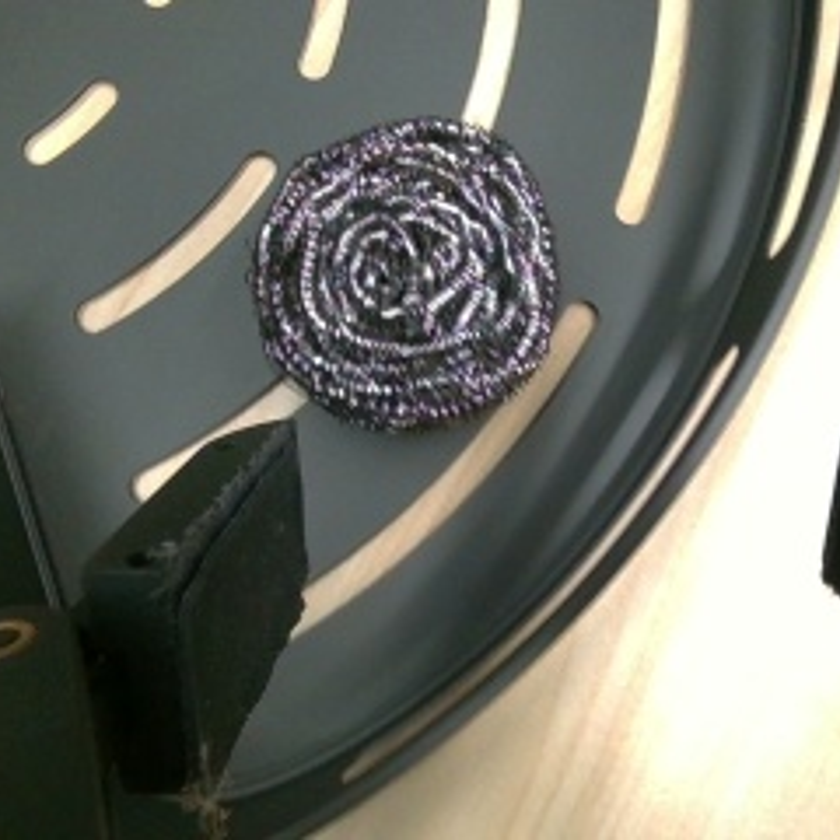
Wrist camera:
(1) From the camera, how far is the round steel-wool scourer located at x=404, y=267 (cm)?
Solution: 13.1 centimeters
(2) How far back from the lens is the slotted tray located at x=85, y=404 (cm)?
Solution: 16.9 centimeters
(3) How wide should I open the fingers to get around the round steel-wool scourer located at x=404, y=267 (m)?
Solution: 0.054 meters
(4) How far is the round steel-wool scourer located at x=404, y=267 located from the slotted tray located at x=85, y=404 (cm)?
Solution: 8.8 centimeters
